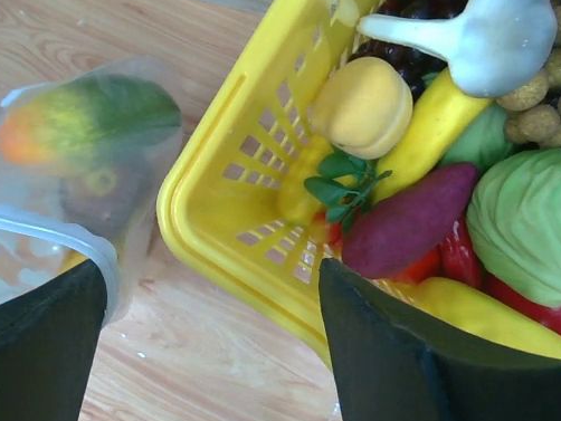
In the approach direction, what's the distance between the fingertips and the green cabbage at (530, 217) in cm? approx. 7.3 centimetres
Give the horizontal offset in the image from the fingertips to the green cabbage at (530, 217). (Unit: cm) right: 17.4 centimetres
